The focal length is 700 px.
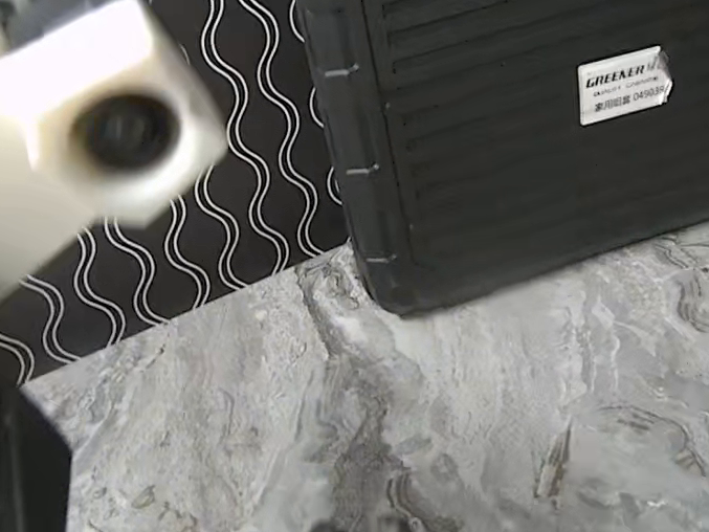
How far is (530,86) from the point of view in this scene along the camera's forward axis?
45.3cm

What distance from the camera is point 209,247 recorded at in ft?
2.165

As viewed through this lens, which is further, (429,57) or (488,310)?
(488,310)

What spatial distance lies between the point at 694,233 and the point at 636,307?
0.099 meters

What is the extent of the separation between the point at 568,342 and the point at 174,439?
272 mm

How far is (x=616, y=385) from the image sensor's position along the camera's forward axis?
0.443 metres

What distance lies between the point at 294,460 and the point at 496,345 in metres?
0.153

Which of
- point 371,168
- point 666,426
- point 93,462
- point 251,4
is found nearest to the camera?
point 666,426

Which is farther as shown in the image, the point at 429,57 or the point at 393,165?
the point at 393,165

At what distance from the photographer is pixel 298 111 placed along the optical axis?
2.101ft

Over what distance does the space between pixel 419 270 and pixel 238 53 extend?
0.810ft

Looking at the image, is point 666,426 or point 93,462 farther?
point 93,462

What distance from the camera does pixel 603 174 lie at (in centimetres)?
49.7

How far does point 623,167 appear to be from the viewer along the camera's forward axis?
19.57 inches

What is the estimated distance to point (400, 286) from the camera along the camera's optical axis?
0.508m

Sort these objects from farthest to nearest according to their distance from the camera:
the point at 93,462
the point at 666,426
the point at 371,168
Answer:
the point at 93,462, the point at 371,168, the point at 666,426

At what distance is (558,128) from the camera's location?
472 millimetres

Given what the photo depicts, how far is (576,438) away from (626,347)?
8.0 centimetres

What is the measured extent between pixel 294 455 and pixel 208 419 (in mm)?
77

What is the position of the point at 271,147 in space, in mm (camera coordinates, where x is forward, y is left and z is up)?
(644, 77, 106)

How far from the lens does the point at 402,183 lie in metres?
0.468

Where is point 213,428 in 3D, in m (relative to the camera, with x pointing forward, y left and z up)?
(0.495, 0.095, -0.098)

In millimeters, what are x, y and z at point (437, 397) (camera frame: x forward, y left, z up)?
(471, -54, -76)
